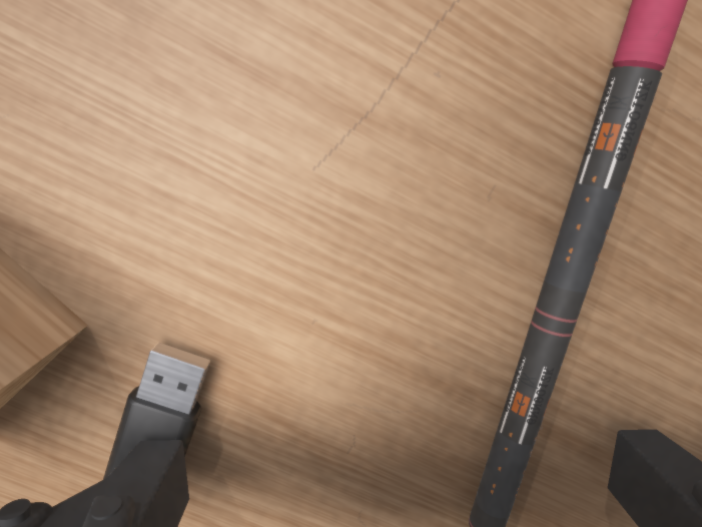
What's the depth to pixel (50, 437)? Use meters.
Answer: 0.106
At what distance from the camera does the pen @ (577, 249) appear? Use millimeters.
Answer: 86
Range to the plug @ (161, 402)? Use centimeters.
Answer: 9.6
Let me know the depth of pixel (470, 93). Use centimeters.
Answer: 8.6
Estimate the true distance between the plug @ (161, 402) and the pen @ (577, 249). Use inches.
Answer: 3.6
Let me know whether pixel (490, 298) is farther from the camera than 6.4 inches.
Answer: no
